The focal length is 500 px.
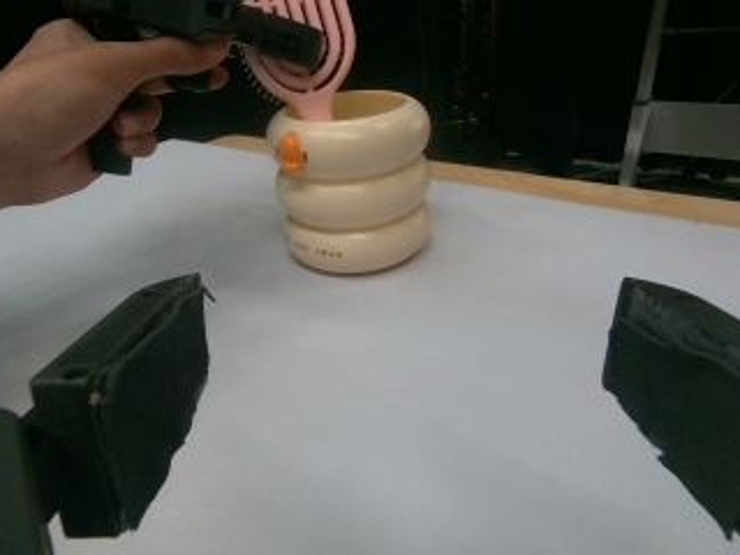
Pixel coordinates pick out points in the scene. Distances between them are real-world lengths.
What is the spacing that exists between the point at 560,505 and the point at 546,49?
1774 mm

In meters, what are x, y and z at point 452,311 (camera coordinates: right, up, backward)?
(0.047, -0.019, -0.288)

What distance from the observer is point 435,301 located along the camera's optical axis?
297 mm

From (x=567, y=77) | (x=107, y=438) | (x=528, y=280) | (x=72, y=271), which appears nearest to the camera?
(x=107, y=438)

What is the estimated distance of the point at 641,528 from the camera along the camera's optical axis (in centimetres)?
17.3

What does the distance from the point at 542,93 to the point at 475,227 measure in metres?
1.588

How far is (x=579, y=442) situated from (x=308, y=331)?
0.146 metres

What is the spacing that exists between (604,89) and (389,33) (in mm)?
736

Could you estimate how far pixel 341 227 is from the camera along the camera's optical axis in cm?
30.6

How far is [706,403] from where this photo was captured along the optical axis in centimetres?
7.1

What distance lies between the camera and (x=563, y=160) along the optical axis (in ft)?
5.517

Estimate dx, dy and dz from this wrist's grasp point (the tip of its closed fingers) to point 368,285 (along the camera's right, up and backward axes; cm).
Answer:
(-0.6, 0.1, -20.7)

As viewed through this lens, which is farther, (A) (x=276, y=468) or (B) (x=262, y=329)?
(B) (x=262, y=329)

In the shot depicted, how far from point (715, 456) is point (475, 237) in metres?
0.299

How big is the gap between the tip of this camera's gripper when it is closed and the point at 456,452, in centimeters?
11.8

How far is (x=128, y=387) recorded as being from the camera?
0.065m

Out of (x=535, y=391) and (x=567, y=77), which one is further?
(x=567, y=77)

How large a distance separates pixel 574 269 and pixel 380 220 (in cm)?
12.5

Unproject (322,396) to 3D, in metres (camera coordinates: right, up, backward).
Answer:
(-0.023, -0.056, -0.238)

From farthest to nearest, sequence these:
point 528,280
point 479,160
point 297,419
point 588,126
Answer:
point 479,160 → point 588,126 → point 528,280 → point 297,419

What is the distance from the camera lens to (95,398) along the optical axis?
0.197 ft

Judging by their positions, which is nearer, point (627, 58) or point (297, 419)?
point (297, 419)

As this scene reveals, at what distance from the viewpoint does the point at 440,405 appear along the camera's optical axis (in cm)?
22.8

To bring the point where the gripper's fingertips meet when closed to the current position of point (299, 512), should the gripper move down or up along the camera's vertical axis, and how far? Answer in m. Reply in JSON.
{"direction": "down", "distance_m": 0.082}

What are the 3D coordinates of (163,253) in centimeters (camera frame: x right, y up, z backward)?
(-15.9, 1.9, -38.0)

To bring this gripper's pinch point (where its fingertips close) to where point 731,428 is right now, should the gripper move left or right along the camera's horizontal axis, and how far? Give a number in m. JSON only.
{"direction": "right", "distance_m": 0.042}

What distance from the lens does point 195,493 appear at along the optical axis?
0.649 feet
